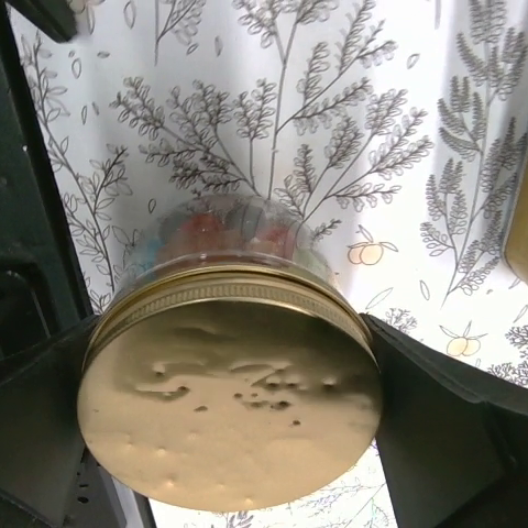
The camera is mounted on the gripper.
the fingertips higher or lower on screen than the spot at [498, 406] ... higher
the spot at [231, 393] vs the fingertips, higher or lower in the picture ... lower
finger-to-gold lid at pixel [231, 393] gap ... 4.3 cm
